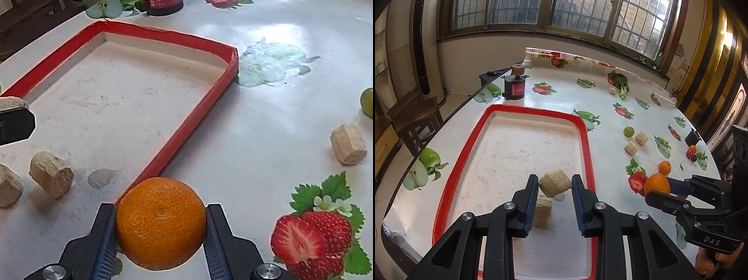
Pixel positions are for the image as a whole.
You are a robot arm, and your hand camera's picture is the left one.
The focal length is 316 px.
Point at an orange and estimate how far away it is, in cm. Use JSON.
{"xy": [161, 223], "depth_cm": 10.5}
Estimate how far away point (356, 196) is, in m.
0.19
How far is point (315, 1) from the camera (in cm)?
38.5
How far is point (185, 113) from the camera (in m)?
0.28
